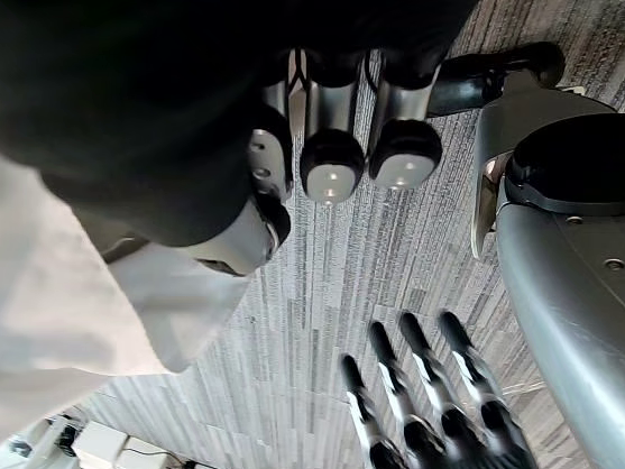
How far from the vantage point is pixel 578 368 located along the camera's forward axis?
5.30 inches

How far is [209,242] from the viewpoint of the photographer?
0.096 metres

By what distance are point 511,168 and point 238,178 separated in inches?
8.00

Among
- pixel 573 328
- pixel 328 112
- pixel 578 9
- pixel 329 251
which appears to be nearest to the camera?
pixel 328 112

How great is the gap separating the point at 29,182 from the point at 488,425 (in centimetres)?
24.4

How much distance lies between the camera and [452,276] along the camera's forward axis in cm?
77.1

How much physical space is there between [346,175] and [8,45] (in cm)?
8.5

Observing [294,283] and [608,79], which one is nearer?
[608,79]

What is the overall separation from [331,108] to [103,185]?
0.065 meters

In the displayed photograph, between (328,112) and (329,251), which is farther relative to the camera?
(329,251)

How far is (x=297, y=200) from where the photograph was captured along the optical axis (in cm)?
76.8

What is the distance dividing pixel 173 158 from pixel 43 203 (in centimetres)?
10.3

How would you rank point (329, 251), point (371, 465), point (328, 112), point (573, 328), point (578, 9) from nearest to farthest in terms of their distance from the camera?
point (328, 112), point (573, 328), point (371, 465), point (578, 9), point (329, 251)

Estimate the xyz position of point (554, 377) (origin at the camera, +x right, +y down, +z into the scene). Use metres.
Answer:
(0.103, 0.061, 0.146)

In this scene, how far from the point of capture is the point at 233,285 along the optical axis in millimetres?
202

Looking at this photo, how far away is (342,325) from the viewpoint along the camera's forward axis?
91.7 cm

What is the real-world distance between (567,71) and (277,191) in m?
0.589

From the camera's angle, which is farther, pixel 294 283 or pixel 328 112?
pixel 294 283

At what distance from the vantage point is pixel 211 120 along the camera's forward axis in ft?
0.202

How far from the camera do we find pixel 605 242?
0.532ft

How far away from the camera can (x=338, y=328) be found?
3.034 ft

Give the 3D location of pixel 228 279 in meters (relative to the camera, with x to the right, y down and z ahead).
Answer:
(-0.049, 0.027, 0.196)

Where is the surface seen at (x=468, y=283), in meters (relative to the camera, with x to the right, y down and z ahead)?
(0.352, 0.110, 0.772)
